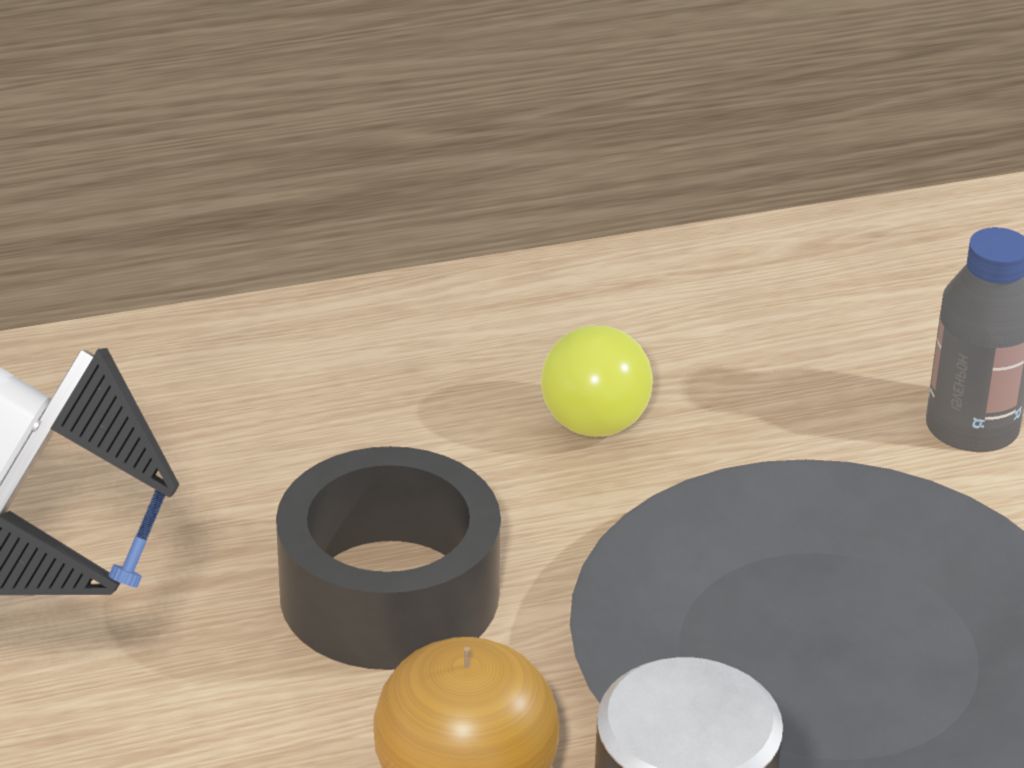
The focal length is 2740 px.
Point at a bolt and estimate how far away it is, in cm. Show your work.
Pixel: (138, 544)
Endpoints: (122, 583), (158, 492)
Span in the image = sqrt((158 - 122)**2 + (583 - 492)**2) = 98 px
Real span ~ 3.7 cm
Depth = focal length * real span / span in the image = 2740 * 3.7 / 98 = 103.4 cm
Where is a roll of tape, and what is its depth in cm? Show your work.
Pixel: (383, 512)
Endpoints: (278, 558), (499, 558)
Span in the image = 499 - 278 = 221 px
Real span ~ 10.2 cm
Depth = focal length * real span / span in the image = 2740 * 10.2 / 221 = 126.5 cm
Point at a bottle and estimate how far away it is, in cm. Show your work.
Pixel: (981, 347)
Endpoints: (969, 451), (998, 227)
Span in the image = sqrt((998 - 969)**2 + (451 - 227)**2) = 226 px
Real span ~ 11.9 cm
Depth = focal length * real span / span in the image = 2740 * 11.9 / 226 = 144.3 cm
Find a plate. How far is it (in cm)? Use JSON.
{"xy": [825, 608], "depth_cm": 129.9}
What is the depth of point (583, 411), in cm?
137.2
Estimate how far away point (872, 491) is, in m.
1.348
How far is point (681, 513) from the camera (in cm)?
133.2
